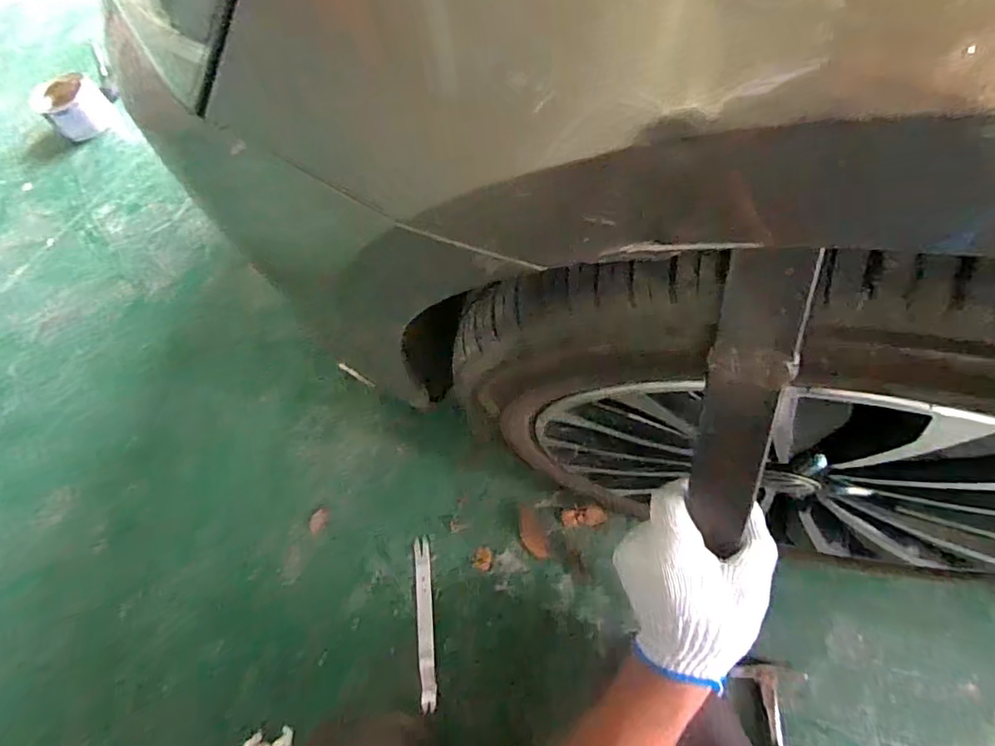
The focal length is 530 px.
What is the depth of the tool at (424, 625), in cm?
80.3
